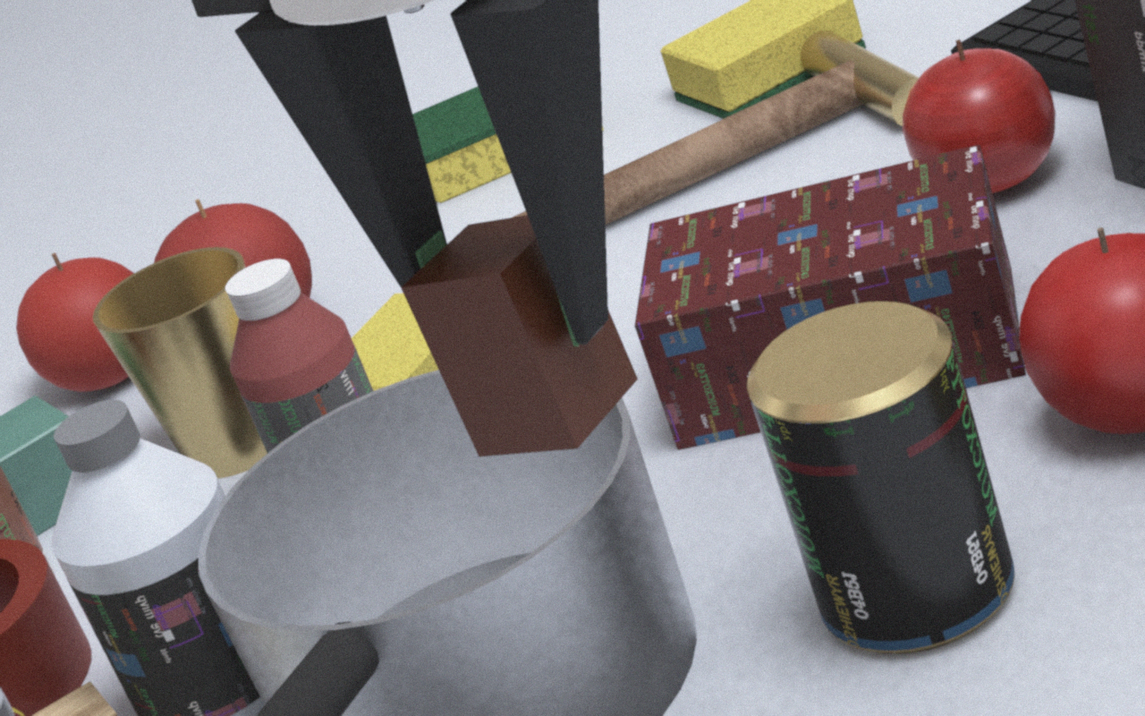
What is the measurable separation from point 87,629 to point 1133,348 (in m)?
0.477

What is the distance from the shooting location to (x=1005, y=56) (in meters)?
1.095

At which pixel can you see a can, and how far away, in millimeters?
[883, 476], 792 millimeters

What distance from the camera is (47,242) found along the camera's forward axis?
1.460 meters

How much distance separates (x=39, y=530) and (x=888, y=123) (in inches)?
19.15

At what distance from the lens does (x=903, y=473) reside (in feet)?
2.600

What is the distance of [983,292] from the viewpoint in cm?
95.0

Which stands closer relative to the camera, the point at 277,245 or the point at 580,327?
the point at 580,327

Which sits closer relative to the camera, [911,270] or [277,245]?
[911,270]

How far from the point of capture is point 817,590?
84.3 cm

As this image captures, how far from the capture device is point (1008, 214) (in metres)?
1.095

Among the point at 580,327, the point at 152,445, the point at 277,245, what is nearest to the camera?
the point at 580,327

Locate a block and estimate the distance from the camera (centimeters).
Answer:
(513, 344), 56.9 centimeters

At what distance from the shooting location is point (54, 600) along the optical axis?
3.233 feet

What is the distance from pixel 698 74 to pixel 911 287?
1.217 feet

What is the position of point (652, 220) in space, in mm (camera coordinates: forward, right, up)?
(1211, 42, 72)

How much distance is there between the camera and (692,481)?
3.213 ft

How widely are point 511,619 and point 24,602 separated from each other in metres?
0.276

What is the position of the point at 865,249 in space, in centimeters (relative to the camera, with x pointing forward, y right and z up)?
(96.7, 12.3, 4.6)
